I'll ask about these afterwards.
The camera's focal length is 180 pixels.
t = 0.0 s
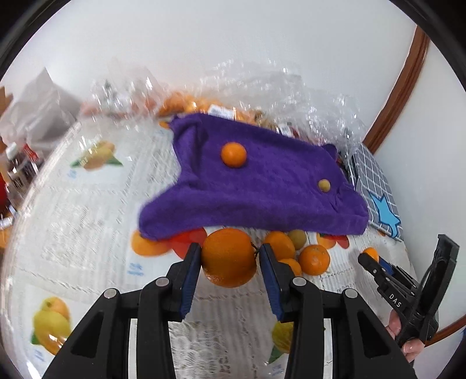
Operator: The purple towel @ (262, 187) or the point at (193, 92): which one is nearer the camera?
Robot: The purple towel @ (262, 187)
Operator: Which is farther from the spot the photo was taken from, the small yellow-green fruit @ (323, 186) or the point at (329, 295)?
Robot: The small yellow-green fruit @ (323, 186)
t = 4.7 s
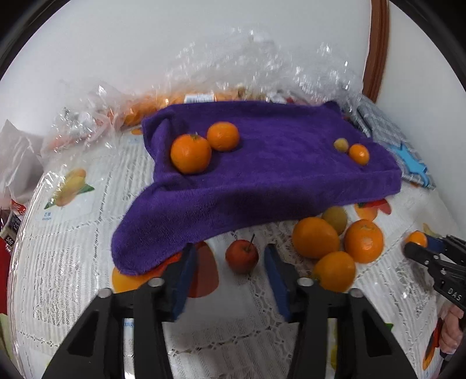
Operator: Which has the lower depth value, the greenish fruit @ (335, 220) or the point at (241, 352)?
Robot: The point at (241, 352)
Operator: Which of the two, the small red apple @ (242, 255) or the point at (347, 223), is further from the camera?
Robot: The point at (347, 223)
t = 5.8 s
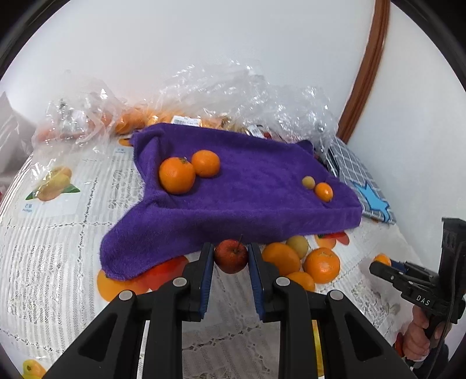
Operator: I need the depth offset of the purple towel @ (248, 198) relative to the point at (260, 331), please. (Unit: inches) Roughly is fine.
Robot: 5 inches
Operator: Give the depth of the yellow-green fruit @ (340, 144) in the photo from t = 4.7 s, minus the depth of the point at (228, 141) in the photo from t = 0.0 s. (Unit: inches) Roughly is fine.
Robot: -4 inches
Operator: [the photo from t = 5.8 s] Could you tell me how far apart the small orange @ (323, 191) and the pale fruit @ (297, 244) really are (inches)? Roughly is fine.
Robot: 6 inches
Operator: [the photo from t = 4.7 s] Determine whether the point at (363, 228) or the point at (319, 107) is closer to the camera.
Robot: The point at (363, 228)
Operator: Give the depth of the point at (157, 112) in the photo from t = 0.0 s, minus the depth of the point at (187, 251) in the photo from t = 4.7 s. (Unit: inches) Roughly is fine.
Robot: 7 inches
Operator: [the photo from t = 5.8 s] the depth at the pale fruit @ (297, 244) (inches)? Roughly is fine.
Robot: 7 inches
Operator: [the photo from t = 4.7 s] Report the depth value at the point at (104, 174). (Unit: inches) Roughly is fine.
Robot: 7 inches
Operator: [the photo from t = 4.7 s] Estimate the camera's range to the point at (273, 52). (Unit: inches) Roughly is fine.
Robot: 12 inches
